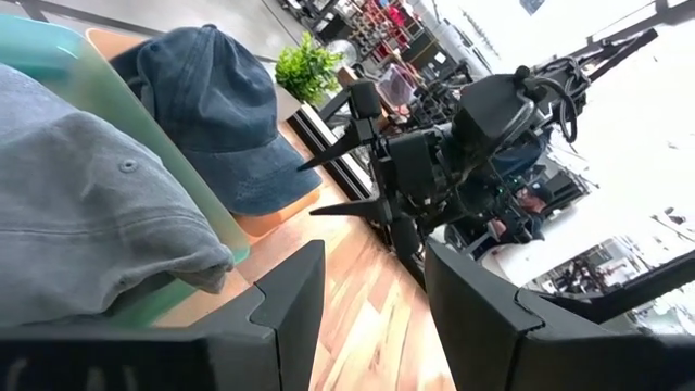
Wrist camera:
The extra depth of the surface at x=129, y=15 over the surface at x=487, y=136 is 1889 mm.
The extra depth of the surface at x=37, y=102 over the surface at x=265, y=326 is 179 mm.
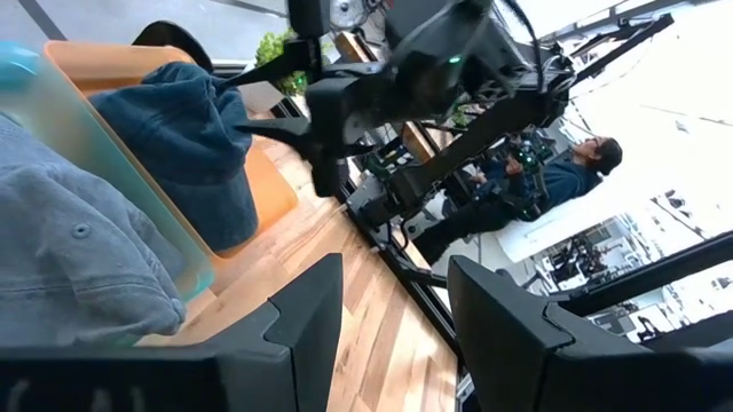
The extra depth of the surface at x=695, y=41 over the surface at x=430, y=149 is 1945 mm.
